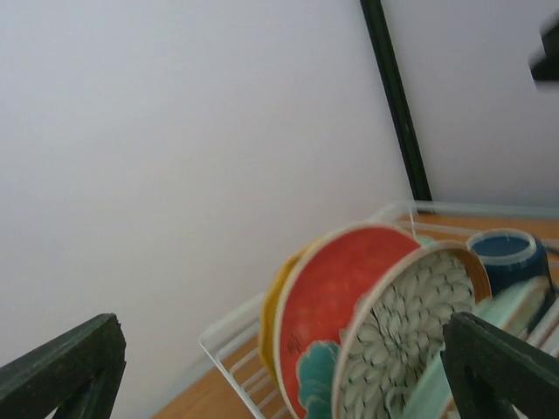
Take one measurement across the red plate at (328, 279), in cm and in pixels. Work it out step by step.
Real span: about 17.5 cm
Opposite edges: (282, 392), (374, 224)
Apparent span = sqrt((374 - 282)^2 + (392 - 224)^2) = 192 px
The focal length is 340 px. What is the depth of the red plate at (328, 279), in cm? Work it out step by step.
Distance = focal length * real span / apparent span = 340 * 17.5 / 192 = 31.0 cm
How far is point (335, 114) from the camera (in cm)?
69.1
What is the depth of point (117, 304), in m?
0.49
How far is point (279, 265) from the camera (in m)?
0.64
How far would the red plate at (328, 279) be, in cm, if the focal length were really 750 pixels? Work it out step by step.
Distance = focal length * real span / apparent span = 750 * 17.5 / 192 = 68.4 cm
